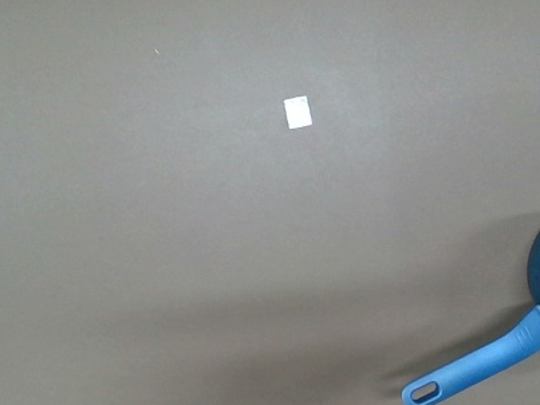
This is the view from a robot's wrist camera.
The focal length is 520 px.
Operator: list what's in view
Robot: blue-handled pan-like item, small white square, tiny pale speck, grey-brown surface
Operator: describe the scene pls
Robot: A mostly empty, plain grey-brown surface with a small white square lying on it in the upper part of the view. At the lower right, a blue handle with a hole near its end joins a dark rounded part that is cut off by the frame. Soft shadows fall across the lower part of the surface.
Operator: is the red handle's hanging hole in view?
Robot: yes, but the handle is blue
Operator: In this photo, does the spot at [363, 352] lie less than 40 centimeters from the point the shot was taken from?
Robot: nope
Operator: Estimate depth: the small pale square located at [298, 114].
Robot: about 55.9 centimeters
